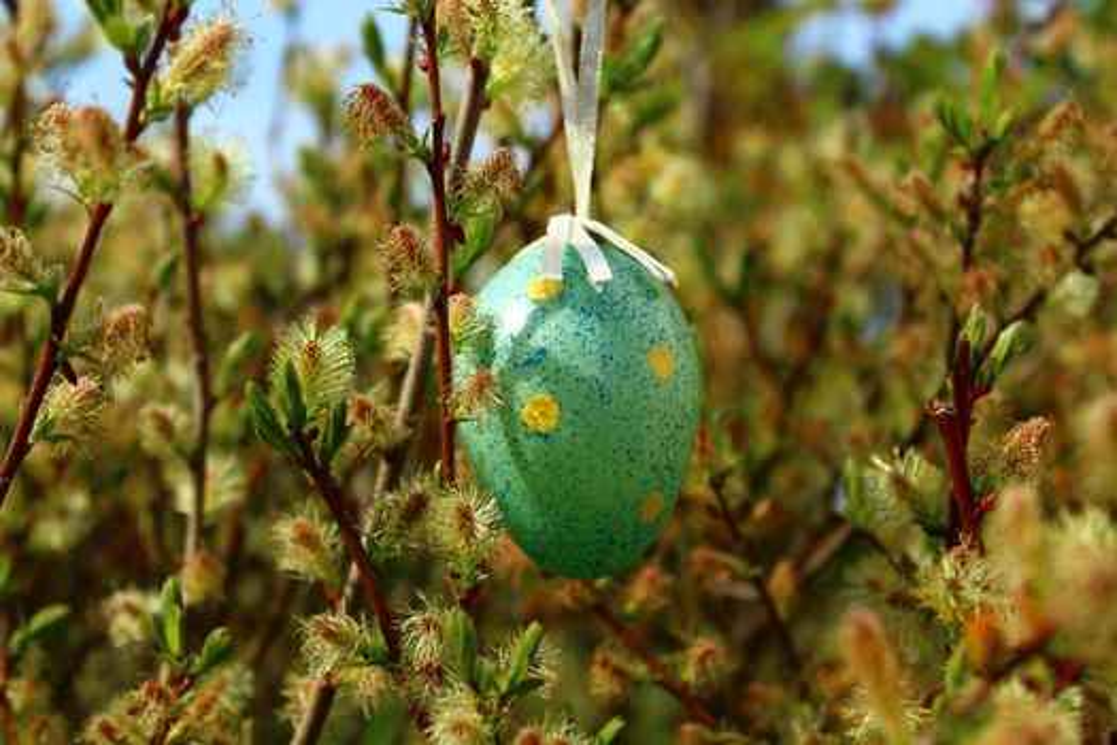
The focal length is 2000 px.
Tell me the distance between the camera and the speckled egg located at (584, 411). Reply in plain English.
Looks like 35.0 centimetres.
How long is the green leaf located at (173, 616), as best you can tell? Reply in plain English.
It comes to about 1.5 centimetres.
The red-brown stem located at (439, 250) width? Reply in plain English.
roughly 0.2 centimetres
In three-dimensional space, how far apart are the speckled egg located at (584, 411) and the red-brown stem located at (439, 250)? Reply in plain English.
Around 3.8 centimetres, point to point.
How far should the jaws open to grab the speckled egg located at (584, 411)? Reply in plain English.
My estimate is 4.3 centimetres.
